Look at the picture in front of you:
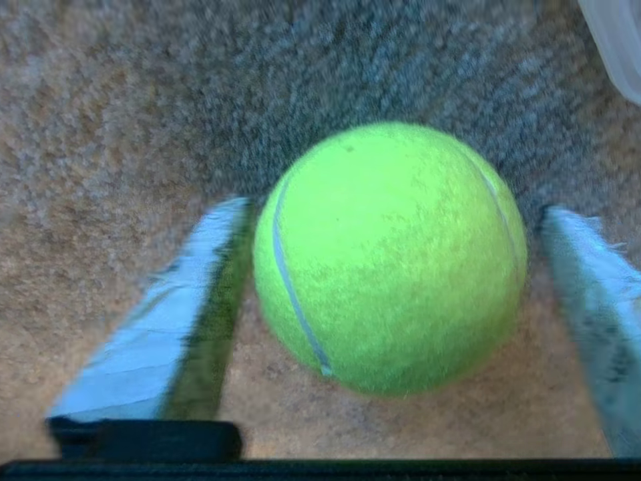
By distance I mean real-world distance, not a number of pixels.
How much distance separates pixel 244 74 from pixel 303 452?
0.201m

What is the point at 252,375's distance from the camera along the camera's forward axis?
0.198 meters

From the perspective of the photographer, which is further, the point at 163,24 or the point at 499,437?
the point at 499,437

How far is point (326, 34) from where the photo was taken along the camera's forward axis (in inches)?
4.26

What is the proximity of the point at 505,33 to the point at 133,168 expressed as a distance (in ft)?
0.370

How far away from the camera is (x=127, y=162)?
138 millimetres

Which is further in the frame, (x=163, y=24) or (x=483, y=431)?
(x=483, y=431)

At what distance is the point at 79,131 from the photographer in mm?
133

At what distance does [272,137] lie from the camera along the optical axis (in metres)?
0.127

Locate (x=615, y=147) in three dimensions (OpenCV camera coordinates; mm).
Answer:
(85, -27, 117)

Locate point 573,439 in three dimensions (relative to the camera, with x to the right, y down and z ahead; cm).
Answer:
(13.2, 10.4, 21.1)

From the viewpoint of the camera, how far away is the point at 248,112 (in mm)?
123

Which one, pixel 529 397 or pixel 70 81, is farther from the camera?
pixel 529 397

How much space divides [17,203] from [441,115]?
0.454 ft

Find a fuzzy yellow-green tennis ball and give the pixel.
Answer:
(390, 257)

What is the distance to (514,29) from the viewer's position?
0.102m

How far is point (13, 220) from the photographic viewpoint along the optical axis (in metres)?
0.156

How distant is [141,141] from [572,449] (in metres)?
0.248
